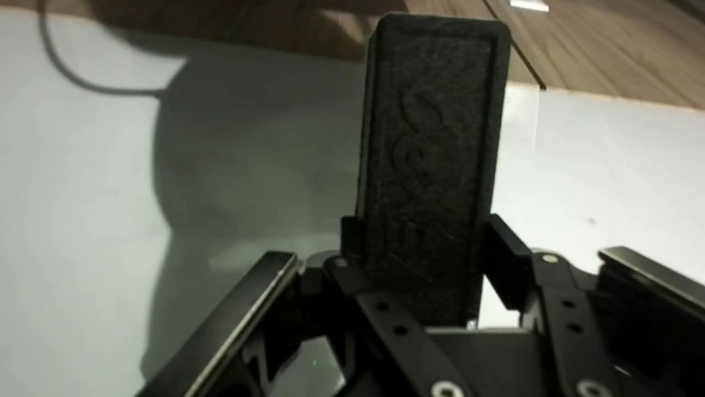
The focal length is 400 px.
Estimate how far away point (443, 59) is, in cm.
14.5
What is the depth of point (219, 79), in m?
0.447
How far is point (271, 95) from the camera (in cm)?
43.9
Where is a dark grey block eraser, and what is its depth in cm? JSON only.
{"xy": [435, 138], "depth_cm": 14.9}
